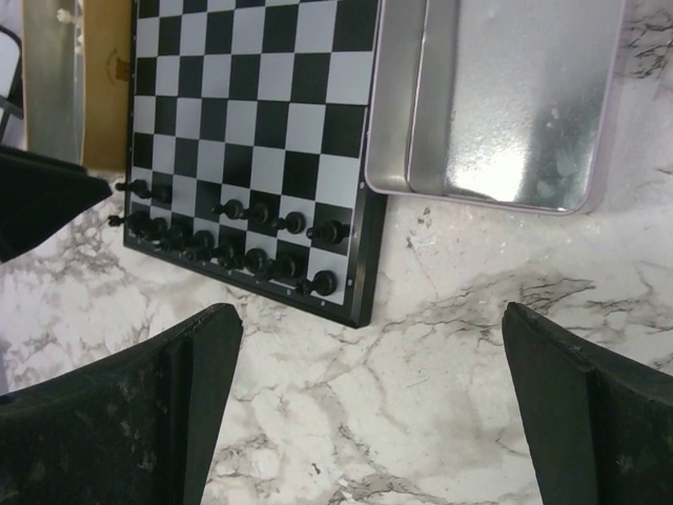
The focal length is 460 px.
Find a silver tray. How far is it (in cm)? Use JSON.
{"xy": [492, 115], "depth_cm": 25.6}
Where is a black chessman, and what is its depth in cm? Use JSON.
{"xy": [322, 284], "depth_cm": 30.3}
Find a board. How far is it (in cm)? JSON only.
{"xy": [253, 67], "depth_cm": 32.8}
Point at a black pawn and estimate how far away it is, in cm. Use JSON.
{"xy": [291, 223], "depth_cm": 31.3}
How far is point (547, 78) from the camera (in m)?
0.239
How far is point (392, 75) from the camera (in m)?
0.255
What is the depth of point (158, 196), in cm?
39.7
